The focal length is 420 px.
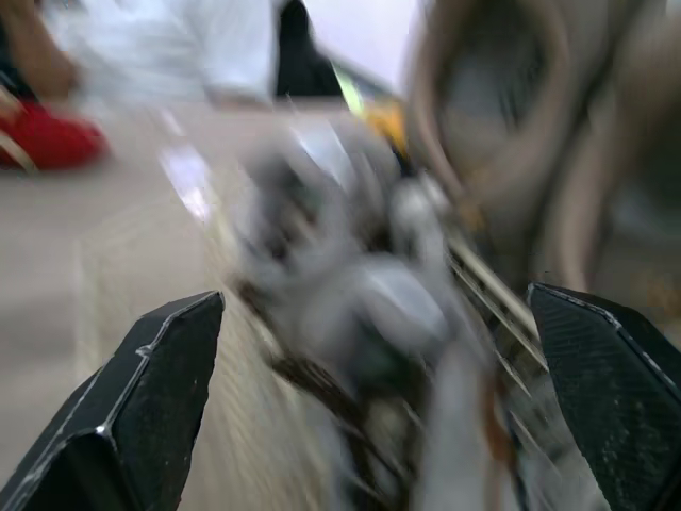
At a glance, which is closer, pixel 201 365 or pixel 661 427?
pixel 661 427

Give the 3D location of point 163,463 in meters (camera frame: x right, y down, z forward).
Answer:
(-0.028, 0.033, 0.066)

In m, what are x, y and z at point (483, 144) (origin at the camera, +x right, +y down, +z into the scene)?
(0.052, -0.041, 0.151)

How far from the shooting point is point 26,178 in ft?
1.317

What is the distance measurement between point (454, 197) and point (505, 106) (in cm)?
3.8

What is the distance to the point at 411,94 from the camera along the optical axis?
17.1 centimetres

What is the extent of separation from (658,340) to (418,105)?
0.417 ft

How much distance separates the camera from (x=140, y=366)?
0.210ft

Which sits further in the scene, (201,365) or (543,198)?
(543,198)

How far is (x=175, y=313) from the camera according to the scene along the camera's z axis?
0.078 m

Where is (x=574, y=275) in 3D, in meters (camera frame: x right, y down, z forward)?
(0.072, 0.005, 0.127)

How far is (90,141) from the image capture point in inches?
17.08

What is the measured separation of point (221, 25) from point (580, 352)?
85.6 cm

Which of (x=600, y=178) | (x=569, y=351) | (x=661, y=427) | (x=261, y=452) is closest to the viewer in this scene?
(x=661, y=427)

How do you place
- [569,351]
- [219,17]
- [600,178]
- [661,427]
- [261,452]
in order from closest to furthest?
1. [661,427]
2. [569,351]
3. [600,178]
4. [261,452]
5. [219,17]

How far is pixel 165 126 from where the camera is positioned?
56.3cm

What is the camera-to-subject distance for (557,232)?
0.131m

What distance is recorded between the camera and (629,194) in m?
0.128

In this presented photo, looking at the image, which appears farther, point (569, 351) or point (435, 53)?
point (435, 53)

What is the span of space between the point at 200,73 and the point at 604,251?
81.3 centimetres

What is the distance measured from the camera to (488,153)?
0.487ft

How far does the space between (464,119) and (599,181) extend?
0.055 meters

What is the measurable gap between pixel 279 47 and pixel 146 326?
813 millimetres
